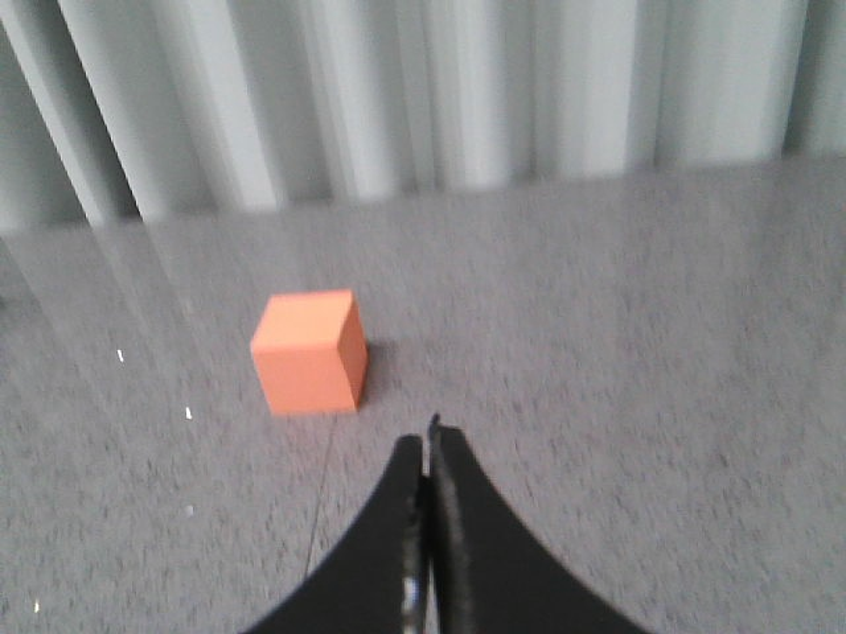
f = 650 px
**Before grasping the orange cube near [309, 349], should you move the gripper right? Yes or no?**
no

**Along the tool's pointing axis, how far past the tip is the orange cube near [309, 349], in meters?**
Around 0.286 m forward.

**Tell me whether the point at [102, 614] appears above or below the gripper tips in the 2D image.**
In the 2D image, the point at [102, 614] is below the gripper tips.

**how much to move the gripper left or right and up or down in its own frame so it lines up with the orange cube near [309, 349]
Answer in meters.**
Move 0.076 m left and 0.106 m down.

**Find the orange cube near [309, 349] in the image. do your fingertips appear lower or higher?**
The fingertips are lower in the image.

